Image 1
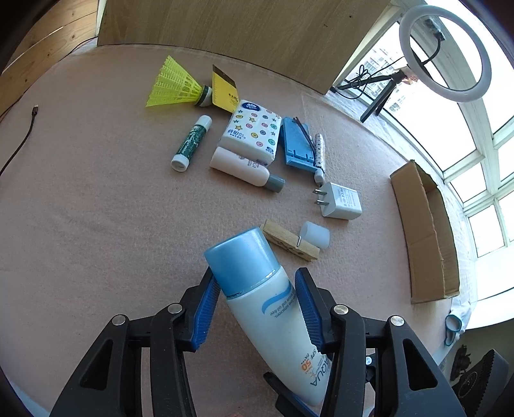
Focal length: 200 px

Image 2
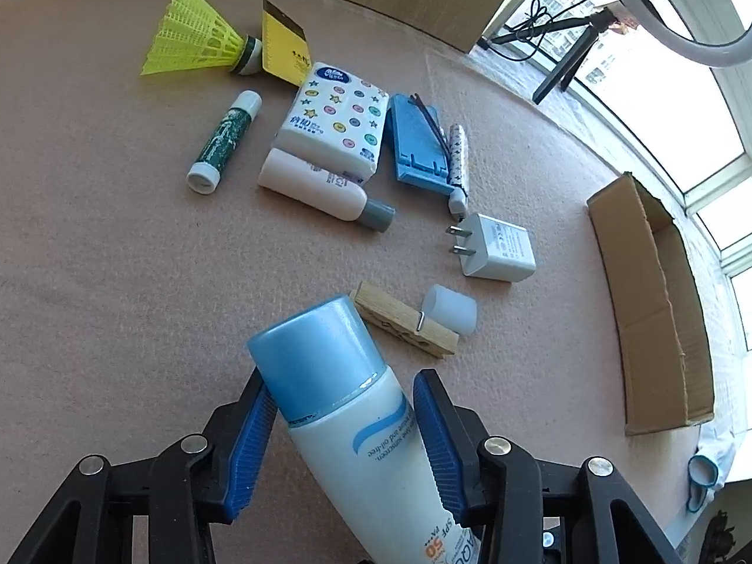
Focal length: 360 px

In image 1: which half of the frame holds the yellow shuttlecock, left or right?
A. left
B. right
A.

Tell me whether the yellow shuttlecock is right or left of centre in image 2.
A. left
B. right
A.

